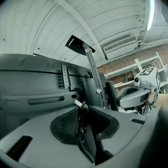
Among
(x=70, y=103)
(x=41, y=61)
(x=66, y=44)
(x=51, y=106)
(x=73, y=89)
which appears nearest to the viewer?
(x=51, y=106)

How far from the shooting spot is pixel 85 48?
11.14 inches

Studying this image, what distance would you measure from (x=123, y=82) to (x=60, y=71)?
221.1 centimetres

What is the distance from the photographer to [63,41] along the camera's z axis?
41.21 inches

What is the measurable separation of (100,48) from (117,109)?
5.781 feet

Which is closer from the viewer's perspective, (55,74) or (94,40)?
(55,74)

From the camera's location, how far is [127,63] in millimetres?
1603

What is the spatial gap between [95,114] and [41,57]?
33.8 cm

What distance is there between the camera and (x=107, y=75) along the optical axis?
1498mm

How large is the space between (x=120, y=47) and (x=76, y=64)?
1.947 metres

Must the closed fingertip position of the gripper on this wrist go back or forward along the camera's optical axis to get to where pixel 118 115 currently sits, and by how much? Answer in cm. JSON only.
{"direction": "back", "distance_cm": 6.2}

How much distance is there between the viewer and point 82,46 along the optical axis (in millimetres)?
336

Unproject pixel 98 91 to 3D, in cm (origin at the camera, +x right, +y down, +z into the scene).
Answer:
(4.1, 2.1, 13.3)

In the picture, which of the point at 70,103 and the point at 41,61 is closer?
the point at 70,103

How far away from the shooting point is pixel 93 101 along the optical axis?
0.414ft

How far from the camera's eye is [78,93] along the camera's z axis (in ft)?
0.494

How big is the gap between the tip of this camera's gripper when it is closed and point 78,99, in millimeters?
40

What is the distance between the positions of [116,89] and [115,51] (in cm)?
139.7

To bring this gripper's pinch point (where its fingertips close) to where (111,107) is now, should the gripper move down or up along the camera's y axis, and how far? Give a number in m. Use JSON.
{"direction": "down", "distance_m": 0.099}

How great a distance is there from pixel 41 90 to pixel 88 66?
9.035 feet

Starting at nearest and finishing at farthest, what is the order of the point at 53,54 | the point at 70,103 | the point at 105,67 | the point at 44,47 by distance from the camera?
1. the point at 70,103
2. the point at 44,47
3. the point at 53,54
4. the point at 105,67

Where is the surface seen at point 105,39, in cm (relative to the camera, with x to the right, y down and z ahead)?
(60.9, -124.1, 105.2)

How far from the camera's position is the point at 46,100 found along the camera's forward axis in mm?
92

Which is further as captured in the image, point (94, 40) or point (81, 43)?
point (94, 40)

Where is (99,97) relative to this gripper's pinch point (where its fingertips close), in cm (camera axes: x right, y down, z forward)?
(3.8, -1.5, 2.4)

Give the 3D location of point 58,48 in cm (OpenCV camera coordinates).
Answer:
(-77.8, -108.6, 121.5)

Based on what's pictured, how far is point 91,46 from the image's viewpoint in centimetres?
140.5
